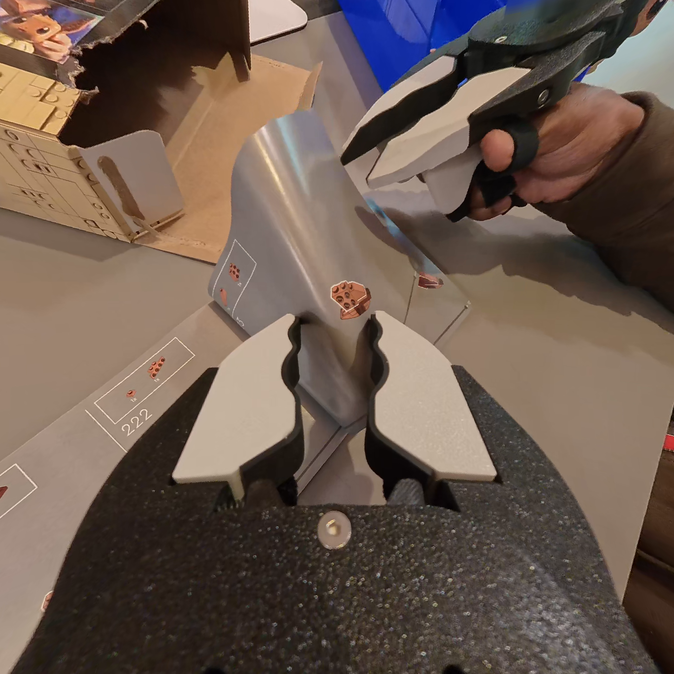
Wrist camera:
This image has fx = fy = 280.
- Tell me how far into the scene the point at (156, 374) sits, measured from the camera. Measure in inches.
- 6.9 inches
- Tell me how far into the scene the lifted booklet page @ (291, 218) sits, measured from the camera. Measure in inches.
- 4.8 inches
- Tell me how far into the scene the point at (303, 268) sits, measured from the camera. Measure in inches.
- 5.0 inches
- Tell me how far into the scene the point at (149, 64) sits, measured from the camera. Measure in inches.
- 10.5 inches
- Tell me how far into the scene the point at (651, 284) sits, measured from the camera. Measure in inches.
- 10.9 inches
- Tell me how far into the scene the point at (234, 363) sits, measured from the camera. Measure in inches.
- 3.7 inches
